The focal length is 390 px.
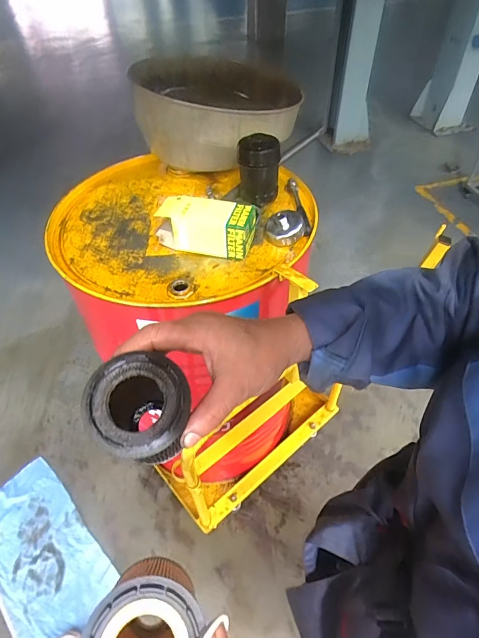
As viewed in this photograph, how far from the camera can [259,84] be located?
1033 millimetres

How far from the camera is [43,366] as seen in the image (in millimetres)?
1810

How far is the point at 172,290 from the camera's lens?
27.69 inches

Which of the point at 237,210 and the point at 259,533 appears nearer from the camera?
the point at 237,210

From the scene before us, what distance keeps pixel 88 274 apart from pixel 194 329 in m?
0.513

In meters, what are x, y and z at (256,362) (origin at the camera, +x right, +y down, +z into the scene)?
(0.013, 0.034, 0.310)

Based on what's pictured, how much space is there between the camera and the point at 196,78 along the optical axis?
107.9 centimetres

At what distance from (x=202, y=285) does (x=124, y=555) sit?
1.020m

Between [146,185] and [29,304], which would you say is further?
[29,304]

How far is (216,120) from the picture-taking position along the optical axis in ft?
2.672

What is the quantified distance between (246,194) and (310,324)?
0.636 m

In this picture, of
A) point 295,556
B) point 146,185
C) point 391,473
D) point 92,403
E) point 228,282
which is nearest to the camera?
point 92,403

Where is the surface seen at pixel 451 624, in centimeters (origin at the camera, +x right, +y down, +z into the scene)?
(13.4, 19.4, 25.0)

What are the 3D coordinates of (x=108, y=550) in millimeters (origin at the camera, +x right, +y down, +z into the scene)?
(-419, 743, 1263)

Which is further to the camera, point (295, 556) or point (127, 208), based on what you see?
point (295, 556)

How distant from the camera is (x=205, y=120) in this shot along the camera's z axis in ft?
2.689

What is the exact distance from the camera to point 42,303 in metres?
2.014

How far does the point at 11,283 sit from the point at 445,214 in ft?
8.141

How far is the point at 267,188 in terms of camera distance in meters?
0.878

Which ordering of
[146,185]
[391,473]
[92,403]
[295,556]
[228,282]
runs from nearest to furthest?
1. [92,403]
2. [391,473]
3. [228,282]
4. [146,185]
5. [295,556]

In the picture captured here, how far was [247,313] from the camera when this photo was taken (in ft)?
2.283

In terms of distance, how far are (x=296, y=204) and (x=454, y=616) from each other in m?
0.736

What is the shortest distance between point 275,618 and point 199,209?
116.2 cm
